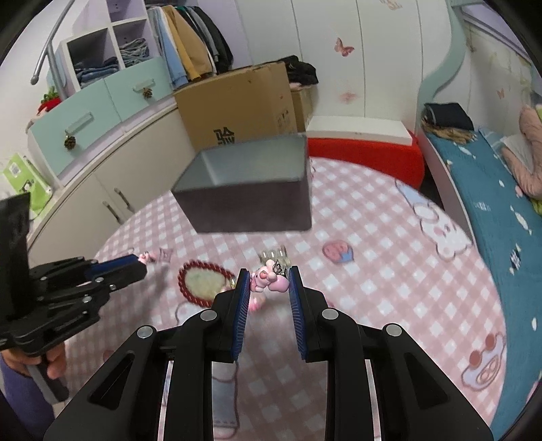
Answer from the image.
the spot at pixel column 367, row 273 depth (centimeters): 17.3
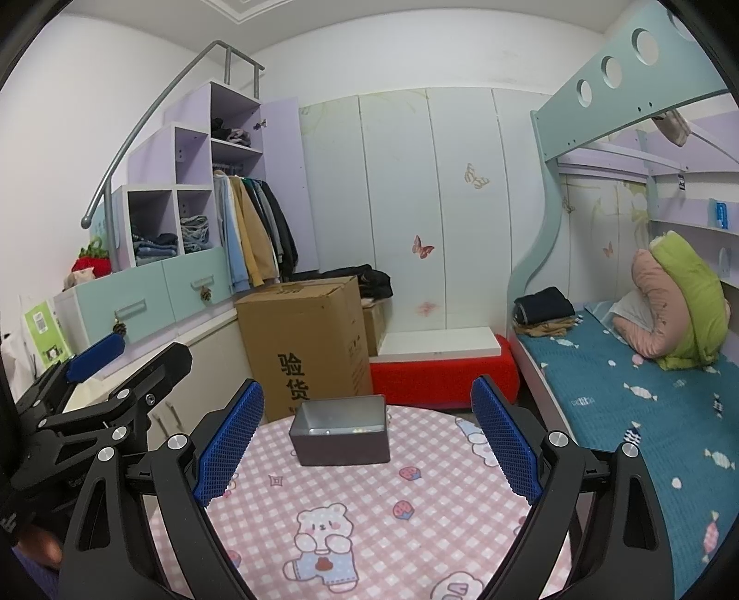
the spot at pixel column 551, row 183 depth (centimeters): 127.0
